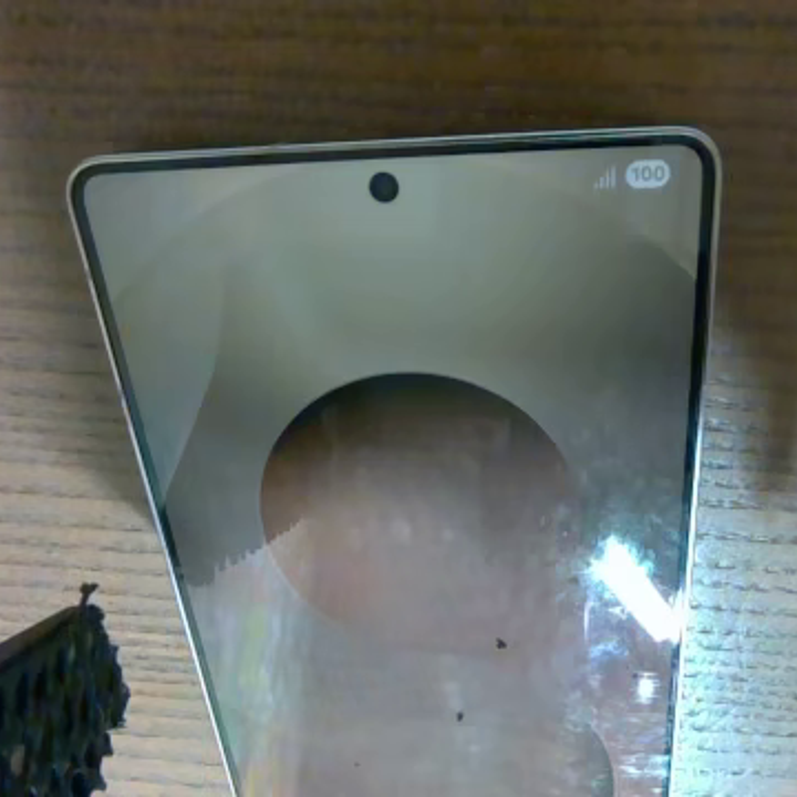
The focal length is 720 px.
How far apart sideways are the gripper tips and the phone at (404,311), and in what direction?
The horizontal offset in the image from the tool tip to the phone at (404,311) is 1.0 cm to the left.

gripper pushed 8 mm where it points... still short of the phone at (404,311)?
Yes.

